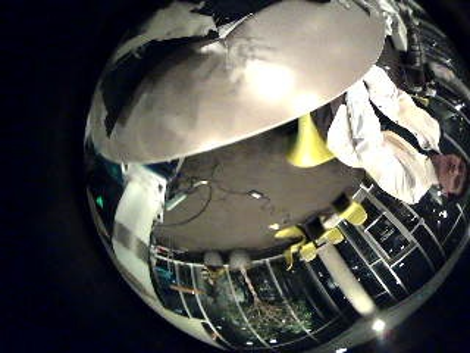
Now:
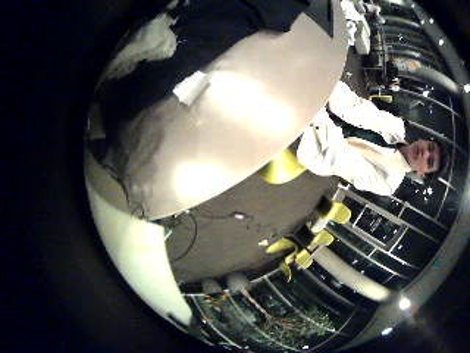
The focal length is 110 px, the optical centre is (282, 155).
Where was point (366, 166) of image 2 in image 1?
[397, 167]
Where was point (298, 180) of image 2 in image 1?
[323, 171]
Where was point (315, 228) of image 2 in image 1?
[327, 224]
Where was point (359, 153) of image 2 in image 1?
[392, 151]
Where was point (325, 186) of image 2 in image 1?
[347, 183]
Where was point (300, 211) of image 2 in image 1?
[317, 202]
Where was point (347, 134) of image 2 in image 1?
[383, 127]
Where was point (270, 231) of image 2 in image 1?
[283, 217]
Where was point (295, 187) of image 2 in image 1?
[318, 178]
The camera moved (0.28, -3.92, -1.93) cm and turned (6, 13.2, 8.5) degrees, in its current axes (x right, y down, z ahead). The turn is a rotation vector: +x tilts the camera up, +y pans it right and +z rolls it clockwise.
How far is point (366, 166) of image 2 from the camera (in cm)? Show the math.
Match in image 1: (397, 167)
Lens distortion: too large to triangulate
Estimated depth ≈ 38.5 cm
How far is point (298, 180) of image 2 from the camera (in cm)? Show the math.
Match in image 1: (323, 171)
Lens distortion: small
Without the rotation = (323, 171) rotated by (-6, -13.2, -8.5) degrees = (299, 177)
Shift in y = 177 - 180 = -3 px, too small to triangulate
Estimated depth ≈ 157.8 cm
